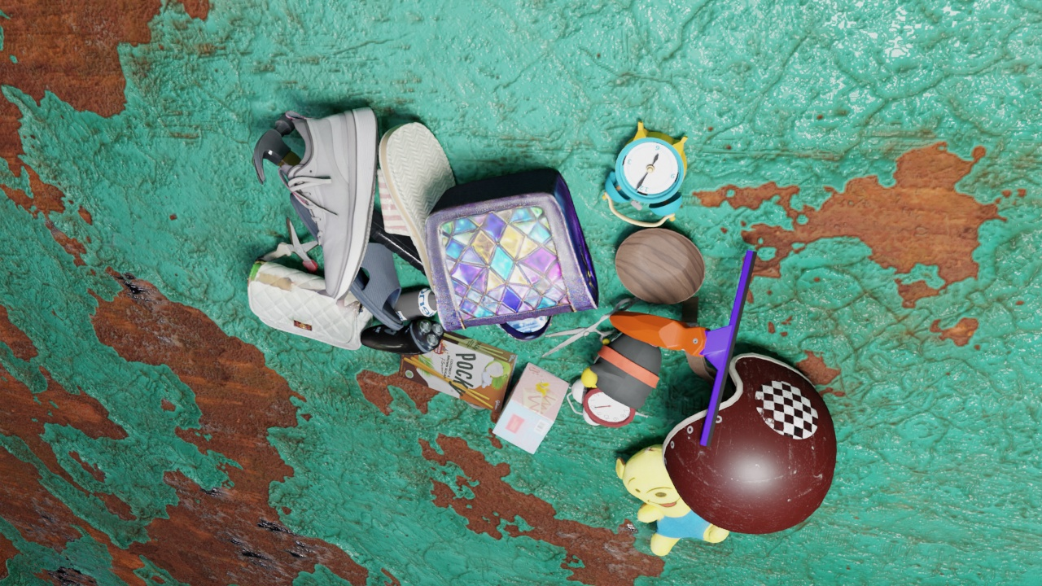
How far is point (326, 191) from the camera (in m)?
0.96
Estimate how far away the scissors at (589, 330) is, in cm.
106.3
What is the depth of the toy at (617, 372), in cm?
108.2
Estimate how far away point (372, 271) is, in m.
1.09
